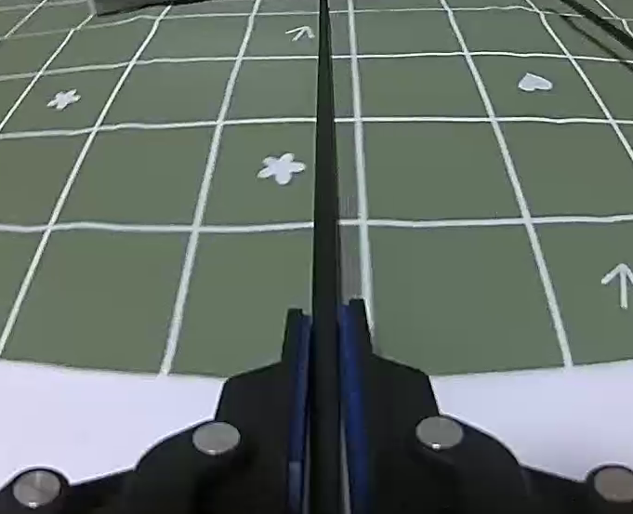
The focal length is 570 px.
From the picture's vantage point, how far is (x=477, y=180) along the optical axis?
0.17m

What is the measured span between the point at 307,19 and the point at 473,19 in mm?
81

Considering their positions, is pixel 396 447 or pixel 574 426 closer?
pixel 396 447

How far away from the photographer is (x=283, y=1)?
0.27m

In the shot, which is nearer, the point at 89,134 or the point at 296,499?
the point at 296,499

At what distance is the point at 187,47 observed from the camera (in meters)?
0.24

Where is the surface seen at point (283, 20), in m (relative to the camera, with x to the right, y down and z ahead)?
(-0.016, -0.112, 0.256)

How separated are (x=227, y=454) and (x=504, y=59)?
206 millimetres

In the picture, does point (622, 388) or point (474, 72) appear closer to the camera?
point (622, 388)

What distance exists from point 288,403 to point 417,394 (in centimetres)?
2.1

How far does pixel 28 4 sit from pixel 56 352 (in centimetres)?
27.5

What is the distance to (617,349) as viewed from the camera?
129mm

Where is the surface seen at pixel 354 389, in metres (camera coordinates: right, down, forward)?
(0.006, 0.022, 0.091)

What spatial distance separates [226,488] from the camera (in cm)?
7.3

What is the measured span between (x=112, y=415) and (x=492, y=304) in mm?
96

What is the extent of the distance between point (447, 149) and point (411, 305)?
0.07 meters

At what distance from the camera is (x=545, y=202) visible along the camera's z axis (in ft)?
0.54

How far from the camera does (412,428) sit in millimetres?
81

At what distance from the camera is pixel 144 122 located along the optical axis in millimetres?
201

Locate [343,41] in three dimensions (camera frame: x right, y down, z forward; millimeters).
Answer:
(12, -94, 238)

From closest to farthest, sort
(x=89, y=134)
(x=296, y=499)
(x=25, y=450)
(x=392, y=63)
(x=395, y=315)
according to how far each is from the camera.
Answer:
(x=296, y=499) → (x=25, y=450) → (x=395, y=315) → (x=89, y=134) → (x=392, y=63)

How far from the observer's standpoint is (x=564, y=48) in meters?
0.23

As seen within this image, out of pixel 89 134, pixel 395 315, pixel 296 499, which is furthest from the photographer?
pixel 89 134
